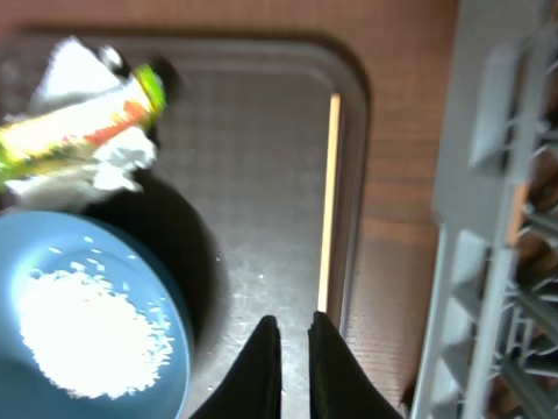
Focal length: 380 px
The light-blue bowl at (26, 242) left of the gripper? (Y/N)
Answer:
Y
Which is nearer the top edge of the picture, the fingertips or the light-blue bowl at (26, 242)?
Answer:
The light-blue bowl at (26, 242).
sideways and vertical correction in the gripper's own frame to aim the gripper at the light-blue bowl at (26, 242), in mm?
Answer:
Left 205 mm, down 75 mm.
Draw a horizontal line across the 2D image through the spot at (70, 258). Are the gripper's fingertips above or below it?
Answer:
Below.
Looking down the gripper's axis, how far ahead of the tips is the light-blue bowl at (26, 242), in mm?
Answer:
About 181 mm.
